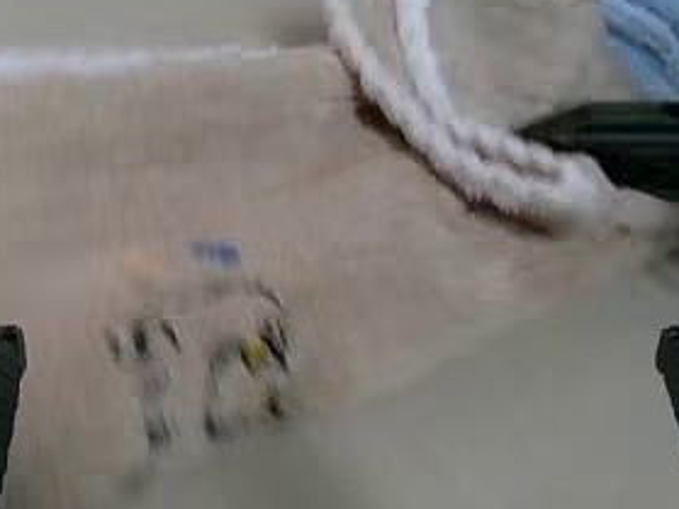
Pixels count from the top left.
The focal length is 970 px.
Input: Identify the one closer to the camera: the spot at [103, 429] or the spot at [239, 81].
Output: the spot at [103, 429]
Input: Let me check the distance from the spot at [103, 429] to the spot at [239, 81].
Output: around 0.11 m
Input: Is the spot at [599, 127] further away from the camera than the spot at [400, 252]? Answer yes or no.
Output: yes
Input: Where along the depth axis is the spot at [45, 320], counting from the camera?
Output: around 0.17 m
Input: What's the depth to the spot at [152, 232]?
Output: around 0.20 m
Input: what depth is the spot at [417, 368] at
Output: around 0.22 m
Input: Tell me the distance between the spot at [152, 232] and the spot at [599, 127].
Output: around 0.14 m
